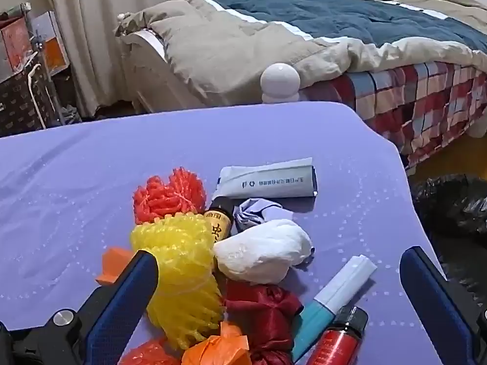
- Suppose I mirror this picture across its horizontal axis. Would the red bottle near column 325, row 362 then appear on the left or right?
Options: right | left
- right
- A time-of-flight sensor at the camera times light round trips. Which gives the shorter round trip: the white wad or the grey tube near column 268, row 178?
Options: the white wad | the grey tube
- the white wad
- If the grey tube near column 268, row 178 were picked up and set down right beside the red bottle near column 325, row 362, would it have moved mostly toward the camera or away from the camera?
Options: toward the camera | away from the camera
- toward the camera
- Looking from the bottom of the picture upward, is the white wad seen later than the grey tube near column 268, row 178?
Options: yes | no
- no
- To move the red bottle near column 325, row 362 farther from the frame's centre, would a right or left pan of the camera help?
Options: left | right
- left
